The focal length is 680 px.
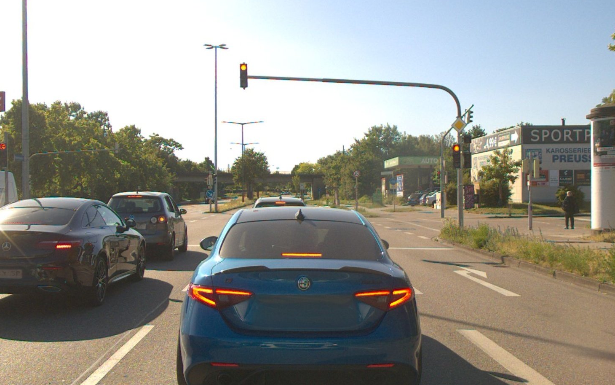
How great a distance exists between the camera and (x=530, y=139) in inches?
2183

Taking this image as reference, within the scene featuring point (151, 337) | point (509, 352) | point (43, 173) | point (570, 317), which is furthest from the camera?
point (43, 173)

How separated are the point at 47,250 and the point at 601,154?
19490mm

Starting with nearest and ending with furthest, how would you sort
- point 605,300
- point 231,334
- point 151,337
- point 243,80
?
point 231,334 < point 151,337 < point 605,300 < point 243,80

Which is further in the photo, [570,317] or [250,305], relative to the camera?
[570,317]

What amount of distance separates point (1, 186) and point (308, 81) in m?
13.0

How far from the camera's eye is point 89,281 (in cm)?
887

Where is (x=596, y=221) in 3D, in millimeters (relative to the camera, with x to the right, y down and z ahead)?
(9750, 918, 23016)

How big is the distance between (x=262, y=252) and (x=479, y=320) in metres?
4.69

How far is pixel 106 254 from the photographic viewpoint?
9637mm

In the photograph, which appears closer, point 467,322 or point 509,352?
point 509,352

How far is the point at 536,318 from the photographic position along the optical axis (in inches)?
353

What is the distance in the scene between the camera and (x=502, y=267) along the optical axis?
51.8 ft

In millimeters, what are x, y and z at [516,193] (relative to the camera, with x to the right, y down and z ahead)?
(17471, 96, 57102)

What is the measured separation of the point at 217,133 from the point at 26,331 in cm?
5425

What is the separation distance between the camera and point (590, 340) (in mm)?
7544

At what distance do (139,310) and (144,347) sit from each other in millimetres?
2323

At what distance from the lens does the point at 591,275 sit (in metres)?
12.8

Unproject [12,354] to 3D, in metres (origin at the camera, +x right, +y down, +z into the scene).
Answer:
(-2.82, 1.48, 6.47)

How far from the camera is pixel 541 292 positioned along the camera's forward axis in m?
11.5

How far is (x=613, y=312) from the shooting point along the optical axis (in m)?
9.53

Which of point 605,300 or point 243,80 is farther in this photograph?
point 243,80

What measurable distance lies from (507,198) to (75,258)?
164ft
